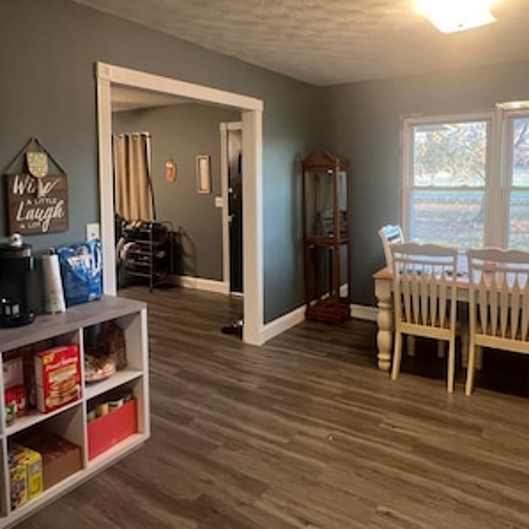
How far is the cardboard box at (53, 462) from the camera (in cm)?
202.7
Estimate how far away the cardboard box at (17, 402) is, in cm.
187.7
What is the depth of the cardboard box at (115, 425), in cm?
222.9
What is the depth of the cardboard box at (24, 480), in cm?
185.2
